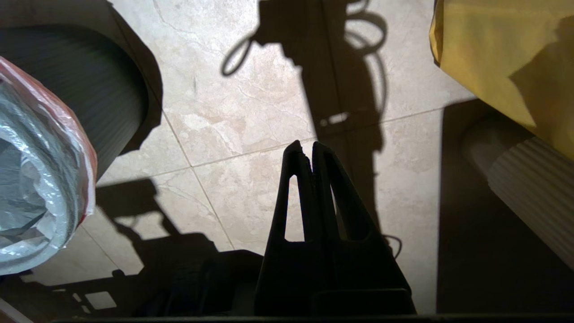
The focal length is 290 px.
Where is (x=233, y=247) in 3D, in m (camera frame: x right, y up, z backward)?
(-0.129, -0.202, -0.694)

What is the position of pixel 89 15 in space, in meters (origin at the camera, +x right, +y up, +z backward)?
(-0.294, 0.220, -0.424)

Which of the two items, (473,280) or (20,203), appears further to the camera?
(473,280)

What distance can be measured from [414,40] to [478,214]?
0.44m

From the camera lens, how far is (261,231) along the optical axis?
66.8cm

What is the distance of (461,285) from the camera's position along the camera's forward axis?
2.602 feet

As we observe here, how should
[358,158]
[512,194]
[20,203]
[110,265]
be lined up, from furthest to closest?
[110,265]
[358,158]
[512,194]
[20,203]

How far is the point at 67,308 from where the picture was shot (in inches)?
32.11

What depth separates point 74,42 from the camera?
0.37 metres

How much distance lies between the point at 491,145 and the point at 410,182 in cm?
16.7

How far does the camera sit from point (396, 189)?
610mm

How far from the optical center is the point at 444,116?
0.52 metres

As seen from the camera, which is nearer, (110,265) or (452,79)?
(452,79)

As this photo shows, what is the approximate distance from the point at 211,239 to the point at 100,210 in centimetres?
25.0

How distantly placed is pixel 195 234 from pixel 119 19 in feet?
1.49

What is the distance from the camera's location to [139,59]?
18.17 inches

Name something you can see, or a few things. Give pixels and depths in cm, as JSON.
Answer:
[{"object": "yellow tote", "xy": [493, 49], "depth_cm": 35.2}, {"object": "bin", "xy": [112, 103], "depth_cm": 37.4}]

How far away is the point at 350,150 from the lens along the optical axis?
55.8 centimetres
